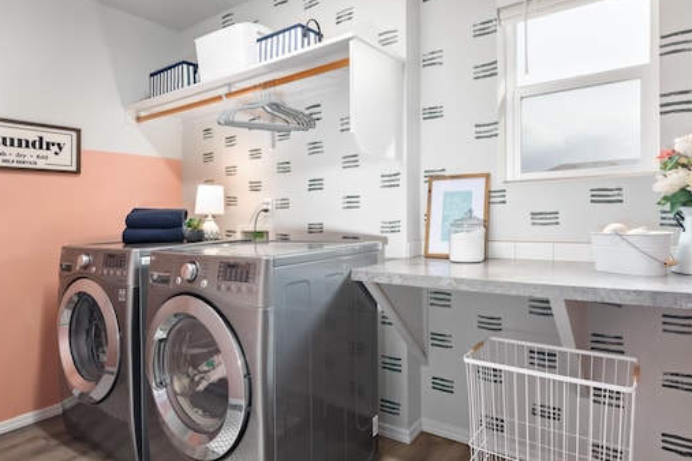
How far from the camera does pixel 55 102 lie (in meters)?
2.66

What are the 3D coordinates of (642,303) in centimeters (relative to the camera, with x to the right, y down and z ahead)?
(83, 20, 120)

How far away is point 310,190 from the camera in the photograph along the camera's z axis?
2623mm

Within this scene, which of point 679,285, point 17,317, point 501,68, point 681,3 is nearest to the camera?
point 679,285

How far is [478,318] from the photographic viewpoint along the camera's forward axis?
2104 mm

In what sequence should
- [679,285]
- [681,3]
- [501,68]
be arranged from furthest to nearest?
[501,68] → [681,3] → [679,285]

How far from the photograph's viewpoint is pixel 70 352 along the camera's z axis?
2307mm

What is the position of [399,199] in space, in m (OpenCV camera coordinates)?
(0.27, -0.16, 2.22)

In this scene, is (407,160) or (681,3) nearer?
(681,3)

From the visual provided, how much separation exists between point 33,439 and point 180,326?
1.35 meters

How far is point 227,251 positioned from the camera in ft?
5.91

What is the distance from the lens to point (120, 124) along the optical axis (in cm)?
298

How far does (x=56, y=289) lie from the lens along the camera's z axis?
268 centimetres

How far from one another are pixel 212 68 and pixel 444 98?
1.33m

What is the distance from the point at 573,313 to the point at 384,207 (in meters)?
1.04

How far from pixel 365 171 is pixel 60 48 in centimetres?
201

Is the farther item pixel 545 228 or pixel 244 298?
pixel 545 228

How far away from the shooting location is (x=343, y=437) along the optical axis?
70.9 inches

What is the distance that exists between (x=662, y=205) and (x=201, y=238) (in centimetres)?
224

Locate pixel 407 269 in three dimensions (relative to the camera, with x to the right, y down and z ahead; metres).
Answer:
(0.25, 0.16, 1.76)

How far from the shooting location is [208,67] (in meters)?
2.55

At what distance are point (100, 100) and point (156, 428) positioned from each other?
2.13 metres

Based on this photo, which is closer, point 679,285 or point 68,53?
point 679,285
